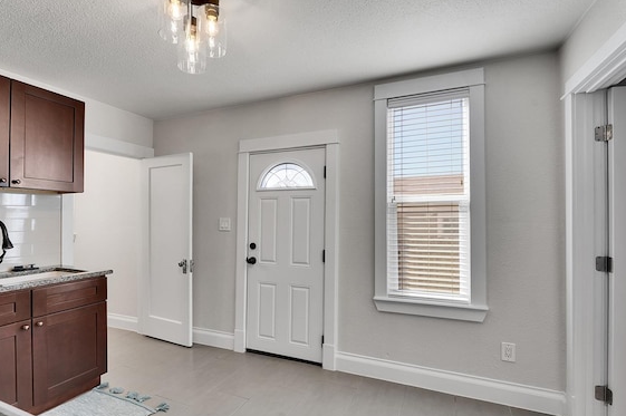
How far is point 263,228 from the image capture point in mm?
3247

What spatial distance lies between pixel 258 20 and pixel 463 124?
5.43 ft

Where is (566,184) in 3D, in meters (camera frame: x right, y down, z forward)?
(1.65, -0.15, 2.13)

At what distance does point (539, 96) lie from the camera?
2324 millimetres

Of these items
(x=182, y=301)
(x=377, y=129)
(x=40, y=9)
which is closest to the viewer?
(x=40, y=9)

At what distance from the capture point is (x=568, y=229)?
2.08m

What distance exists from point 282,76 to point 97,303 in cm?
238

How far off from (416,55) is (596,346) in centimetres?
220

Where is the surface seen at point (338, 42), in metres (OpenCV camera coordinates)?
(0.17, -1.11, 2.23)

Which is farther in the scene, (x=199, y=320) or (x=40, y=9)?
(x=199, y=320)

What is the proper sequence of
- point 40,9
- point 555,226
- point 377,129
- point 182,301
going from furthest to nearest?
point 182,301, point 377,129, point 555,226, point 40,9

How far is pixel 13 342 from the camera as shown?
6.84ft

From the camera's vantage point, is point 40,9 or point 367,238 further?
point 367,238

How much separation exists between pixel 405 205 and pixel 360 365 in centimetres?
141

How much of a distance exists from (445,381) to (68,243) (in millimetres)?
3467

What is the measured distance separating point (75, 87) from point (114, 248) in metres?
2.00

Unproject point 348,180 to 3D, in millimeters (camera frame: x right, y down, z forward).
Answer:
(317, -246, 2902)

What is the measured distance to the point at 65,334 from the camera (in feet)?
7.81

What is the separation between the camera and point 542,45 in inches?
87.7

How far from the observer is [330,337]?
288cm

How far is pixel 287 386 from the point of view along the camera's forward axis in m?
2.58

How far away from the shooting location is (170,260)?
3.53m

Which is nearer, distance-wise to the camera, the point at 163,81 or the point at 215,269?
the point at 163,81
